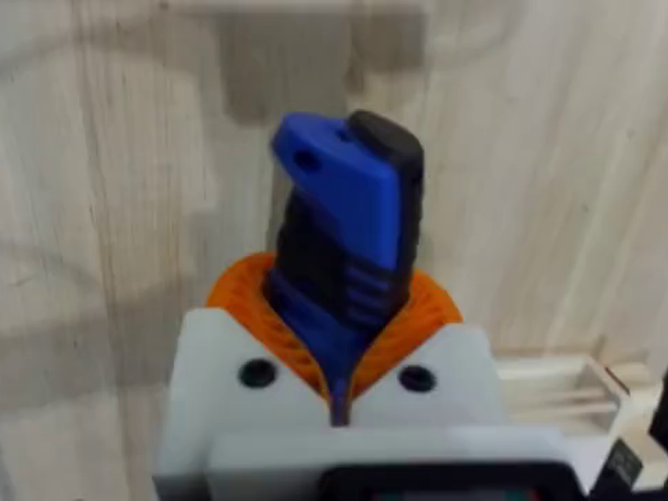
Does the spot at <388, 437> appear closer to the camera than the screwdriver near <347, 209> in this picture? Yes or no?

yes

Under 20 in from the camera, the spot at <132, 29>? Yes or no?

yes

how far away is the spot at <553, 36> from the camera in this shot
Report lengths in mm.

294 mm

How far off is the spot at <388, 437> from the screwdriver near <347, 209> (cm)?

6.9 cm

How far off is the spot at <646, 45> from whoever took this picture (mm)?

309 mm

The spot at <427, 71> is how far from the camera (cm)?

28.7 cm

